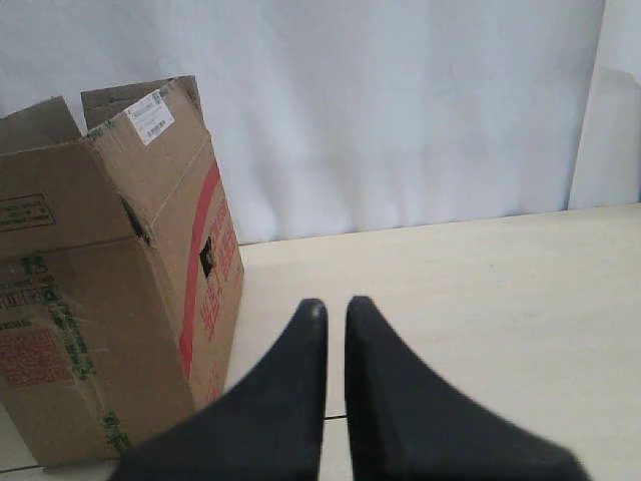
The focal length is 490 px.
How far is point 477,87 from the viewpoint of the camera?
2.042ft

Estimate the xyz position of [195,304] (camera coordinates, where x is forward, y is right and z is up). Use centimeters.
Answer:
(39.0, -9.7, -6.6)

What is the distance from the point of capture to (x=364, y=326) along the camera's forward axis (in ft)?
0.327

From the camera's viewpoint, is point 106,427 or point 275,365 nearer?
point 275,365

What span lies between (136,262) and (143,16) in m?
0.405

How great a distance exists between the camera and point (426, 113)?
638mm

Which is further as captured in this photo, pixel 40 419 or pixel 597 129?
pixel 597 129

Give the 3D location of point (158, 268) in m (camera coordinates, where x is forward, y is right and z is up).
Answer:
(0.323, -0.105, -0.031)

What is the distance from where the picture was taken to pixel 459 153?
0.659 m

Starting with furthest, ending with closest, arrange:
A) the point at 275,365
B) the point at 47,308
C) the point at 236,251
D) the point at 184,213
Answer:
1. the point at 236,251
2. the point at 184,213
3. the point at 47,308
4. the point at 275,365

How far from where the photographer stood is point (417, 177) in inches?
26.55

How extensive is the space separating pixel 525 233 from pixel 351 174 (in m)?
0.237

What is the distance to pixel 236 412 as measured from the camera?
0.067 metres

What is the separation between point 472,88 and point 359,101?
142mm

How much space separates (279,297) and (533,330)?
26.6 cm

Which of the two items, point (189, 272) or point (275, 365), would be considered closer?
point (275, 365)

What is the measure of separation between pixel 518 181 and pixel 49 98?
1.982ft

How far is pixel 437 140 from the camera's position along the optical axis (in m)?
0.653

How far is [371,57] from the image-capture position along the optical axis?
1.995ft

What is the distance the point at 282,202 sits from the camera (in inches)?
27.25

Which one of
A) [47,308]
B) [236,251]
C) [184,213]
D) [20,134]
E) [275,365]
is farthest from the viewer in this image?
[236,251]

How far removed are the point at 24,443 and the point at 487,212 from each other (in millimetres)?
588

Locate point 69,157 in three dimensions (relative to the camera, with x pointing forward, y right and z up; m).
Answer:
(0.281, -0.141, 0.035)
